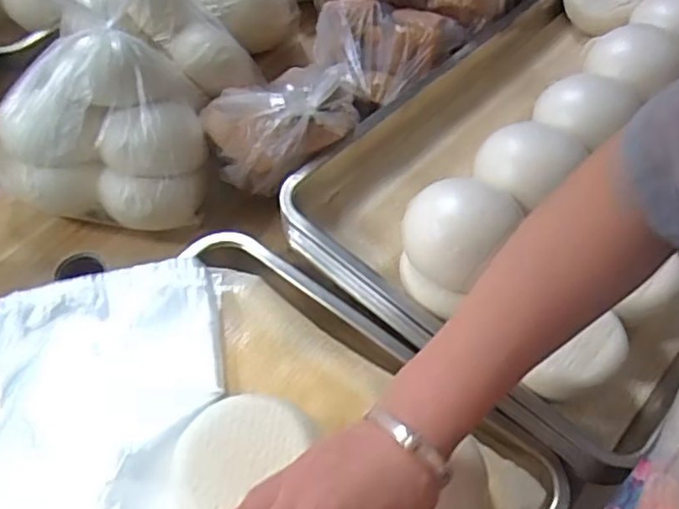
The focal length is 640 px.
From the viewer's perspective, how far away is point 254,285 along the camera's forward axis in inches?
22.41

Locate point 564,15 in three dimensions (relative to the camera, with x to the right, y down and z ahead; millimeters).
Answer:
(291, -308, 816)

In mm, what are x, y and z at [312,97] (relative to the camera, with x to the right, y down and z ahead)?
(-25, -147, 601)

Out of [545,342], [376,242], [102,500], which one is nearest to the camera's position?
[545,342]

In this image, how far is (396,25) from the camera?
2.383 feet

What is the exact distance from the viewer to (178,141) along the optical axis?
63.6 centimetres

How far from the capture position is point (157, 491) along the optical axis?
435 mm

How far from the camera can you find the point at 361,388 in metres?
0.515

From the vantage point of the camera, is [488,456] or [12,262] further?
[12,262]

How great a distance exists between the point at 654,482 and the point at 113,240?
566 millimetres

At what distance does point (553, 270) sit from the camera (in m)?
0.361

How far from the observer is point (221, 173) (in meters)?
0.671

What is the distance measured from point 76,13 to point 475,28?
17.21 inches

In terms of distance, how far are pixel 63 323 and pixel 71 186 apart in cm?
17.6

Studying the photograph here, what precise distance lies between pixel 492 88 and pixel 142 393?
1.733 feet

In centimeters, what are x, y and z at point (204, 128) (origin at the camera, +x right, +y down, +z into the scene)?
(-13.9, -12.9, 66.6)

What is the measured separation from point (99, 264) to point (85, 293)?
138 mm

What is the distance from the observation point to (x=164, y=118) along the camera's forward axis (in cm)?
62.6

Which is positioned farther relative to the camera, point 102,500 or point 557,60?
point 557,60

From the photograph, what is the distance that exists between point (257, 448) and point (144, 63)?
0.403 m

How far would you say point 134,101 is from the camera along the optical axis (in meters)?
0.624

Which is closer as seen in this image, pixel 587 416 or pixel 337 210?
pixel 587 416

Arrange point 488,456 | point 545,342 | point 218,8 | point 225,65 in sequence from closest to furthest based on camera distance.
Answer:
point 545,342
point 488,456
point 225,65
point 218,8
